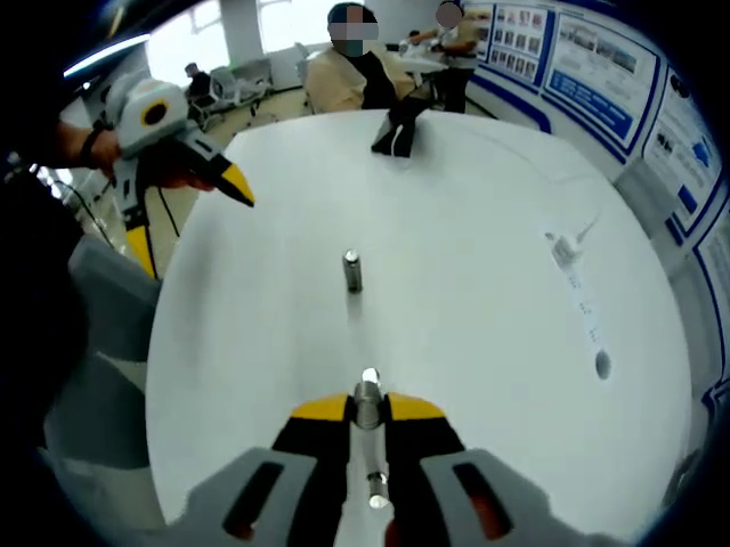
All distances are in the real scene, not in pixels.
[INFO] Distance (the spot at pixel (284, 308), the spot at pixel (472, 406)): 21 centimetres.
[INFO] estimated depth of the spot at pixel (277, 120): 214 centimetres.
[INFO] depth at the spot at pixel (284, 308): 24 centimetres.
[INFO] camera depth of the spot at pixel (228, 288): 25 centimetres.
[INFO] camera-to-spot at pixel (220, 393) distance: 19 centimetres.
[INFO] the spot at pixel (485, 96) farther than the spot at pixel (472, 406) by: 203 centimetres.
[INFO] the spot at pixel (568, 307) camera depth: 23 centimetres.
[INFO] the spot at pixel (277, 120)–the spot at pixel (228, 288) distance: 280 centimetres.
